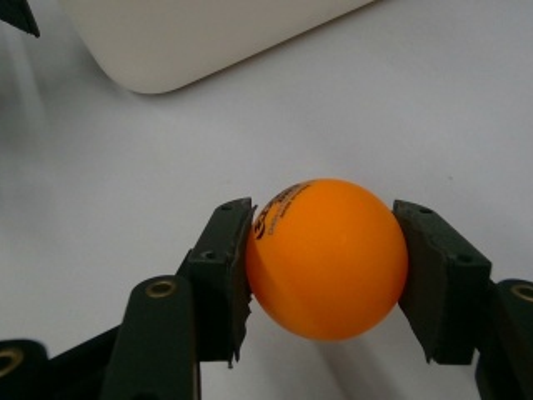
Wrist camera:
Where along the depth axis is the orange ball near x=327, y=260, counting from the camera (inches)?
About 2.9in.
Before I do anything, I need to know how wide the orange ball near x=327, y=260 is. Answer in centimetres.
3.7cm
